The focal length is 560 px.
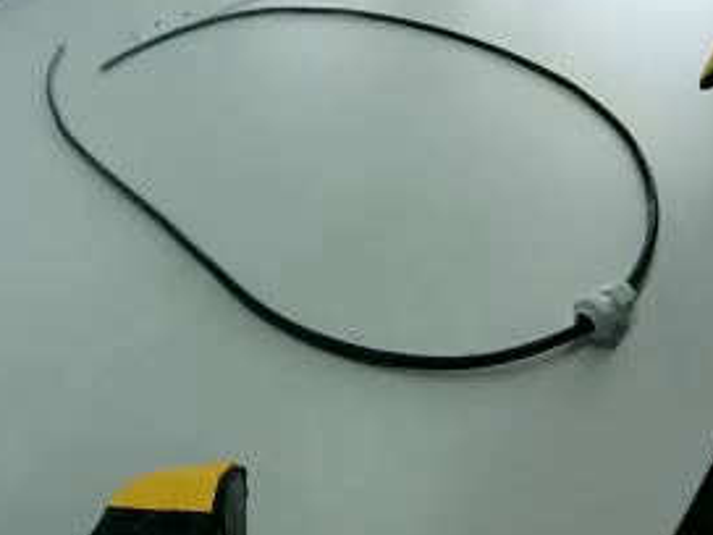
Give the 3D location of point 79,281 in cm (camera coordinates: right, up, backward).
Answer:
(-17.2, -1.1, -30.9)

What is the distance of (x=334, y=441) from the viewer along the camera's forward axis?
23.3cm

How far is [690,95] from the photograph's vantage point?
15.43 inches

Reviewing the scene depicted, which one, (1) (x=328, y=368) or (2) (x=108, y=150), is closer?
(1) (x=328, y=368)

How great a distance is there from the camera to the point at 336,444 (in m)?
0.23

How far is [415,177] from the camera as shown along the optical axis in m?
0.34

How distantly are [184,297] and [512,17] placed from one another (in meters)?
0.41

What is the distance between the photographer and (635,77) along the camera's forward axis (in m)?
0.41

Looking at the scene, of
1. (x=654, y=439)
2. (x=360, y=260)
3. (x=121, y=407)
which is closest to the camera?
(x=654, y=439)

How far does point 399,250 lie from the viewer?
30.1 centimetres

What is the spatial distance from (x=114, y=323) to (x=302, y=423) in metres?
0.12

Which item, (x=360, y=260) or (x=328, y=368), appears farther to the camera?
(x=360, y=260)

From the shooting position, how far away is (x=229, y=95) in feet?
1.40

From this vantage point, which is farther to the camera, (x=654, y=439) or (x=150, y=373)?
(x=150, y=373)

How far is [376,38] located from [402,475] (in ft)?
1.27

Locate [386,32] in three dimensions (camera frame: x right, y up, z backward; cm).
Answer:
(1.8, 21.4, -48.2)

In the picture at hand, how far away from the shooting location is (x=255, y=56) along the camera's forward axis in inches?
18.39

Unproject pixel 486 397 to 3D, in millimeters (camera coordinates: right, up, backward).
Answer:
(56, -58, -239)

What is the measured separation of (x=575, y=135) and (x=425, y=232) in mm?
144

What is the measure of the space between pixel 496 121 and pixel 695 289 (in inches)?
7.32

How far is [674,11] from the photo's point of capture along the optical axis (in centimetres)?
51.8

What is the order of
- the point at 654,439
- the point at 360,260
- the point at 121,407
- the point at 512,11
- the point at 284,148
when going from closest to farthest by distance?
the point at 654,439 → the point at 121,407 → the point at 360,260 → the point at 284,148 → the point at 512,11

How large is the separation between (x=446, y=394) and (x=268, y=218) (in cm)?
15.1
